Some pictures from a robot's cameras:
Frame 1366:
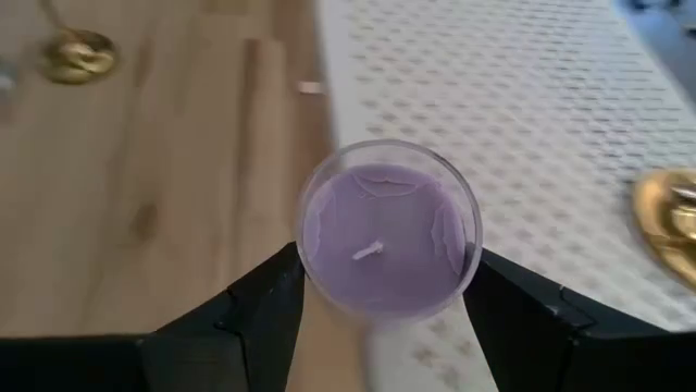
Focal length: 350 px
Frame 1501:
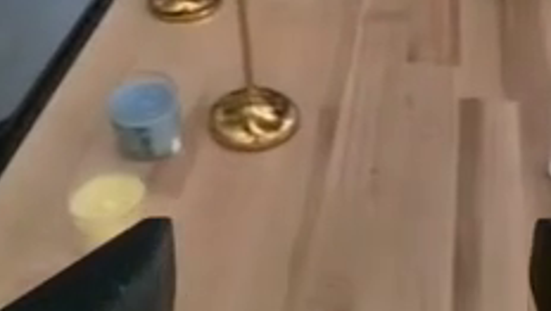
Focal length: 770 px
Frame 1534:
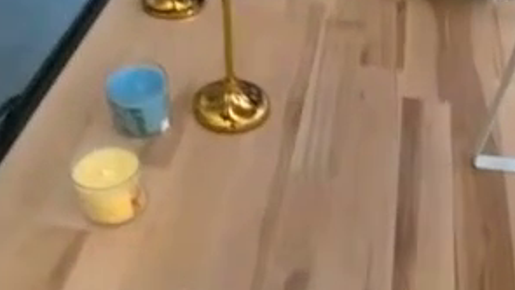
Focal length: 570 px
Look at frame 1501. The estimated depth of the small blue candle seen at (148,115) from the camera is 21.2 inches.
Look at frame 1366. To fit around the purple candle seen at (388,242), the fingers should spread 2.1 inches.
